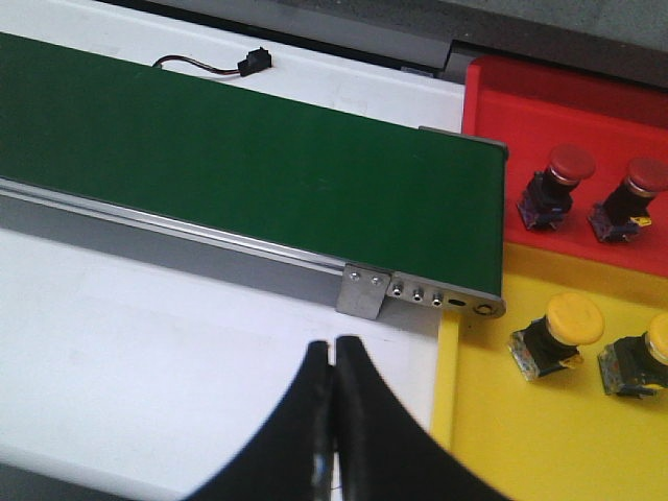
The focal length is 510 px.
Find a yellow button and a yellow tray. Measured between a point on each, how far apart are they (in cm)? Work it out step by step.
Yellow button: at (576, 323), depth ≈ 33.5 cm
Yellow tray: at (546, 438), depth ≈ 36.4 cm
Difference in the image plane ≈ 8.6 cm
Depth difference = 36.4 - 33.5 = 2.9 cm
Straight-line distance = √(difference in the image plane² + depth difference²) = √(8.6² + 2.9²) = 9.1 cm
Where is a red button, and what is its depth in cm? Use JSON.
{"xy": [648, 172], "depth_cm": 41.8}
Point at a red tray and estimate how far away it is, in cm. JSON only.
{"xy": [529, 106], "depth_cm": 57.7}
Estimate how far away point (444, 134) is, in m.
0.438
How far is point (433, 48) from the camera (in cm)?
57.6
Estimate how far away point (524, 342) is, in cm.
38.0
